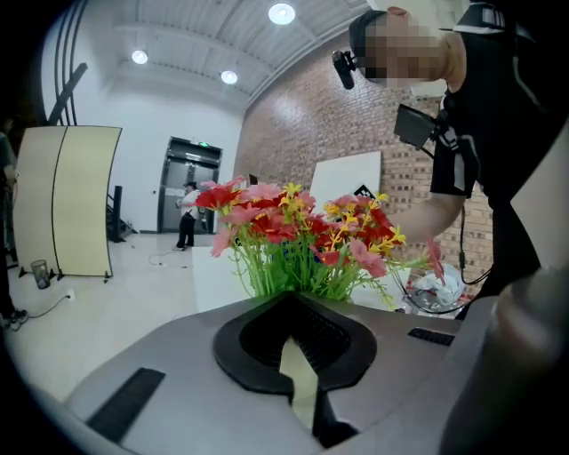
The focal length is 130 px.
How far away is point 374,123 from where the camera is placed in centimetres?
121.7

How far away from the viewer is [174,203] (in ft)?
11.995

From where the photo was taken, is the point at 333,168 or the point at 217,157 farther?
the point at 217,157

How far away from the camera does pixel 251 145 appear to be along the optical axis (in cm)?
365.7

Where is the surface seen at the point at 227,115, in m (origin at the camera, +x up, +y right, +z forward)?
(4.307, -2.346, 4.033)

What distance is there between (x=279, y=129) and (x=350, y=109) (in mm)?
1693

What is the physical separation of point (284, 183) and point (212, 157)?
143.62 inches

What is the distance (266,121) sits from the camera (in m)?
3.092

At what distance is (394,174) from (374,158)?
267mm

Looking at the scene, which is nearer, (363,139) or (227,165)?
(363,139)

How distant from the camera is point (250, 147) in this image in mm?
3709

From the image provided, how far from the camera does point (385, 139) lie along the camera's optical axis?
115.3cm

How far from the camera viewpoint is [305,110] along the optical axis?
2.049 metres

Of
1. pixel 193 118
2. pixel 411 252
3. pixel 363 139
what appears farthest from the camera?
pixel 193 118

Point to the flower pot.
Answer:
(307,277)

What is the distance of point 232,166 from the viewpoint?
4.697 m

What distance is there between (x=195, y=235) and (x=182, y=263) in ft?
8.114

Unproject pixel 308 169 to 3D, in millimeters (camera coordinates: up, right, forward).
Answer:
(925, 308, 2010)
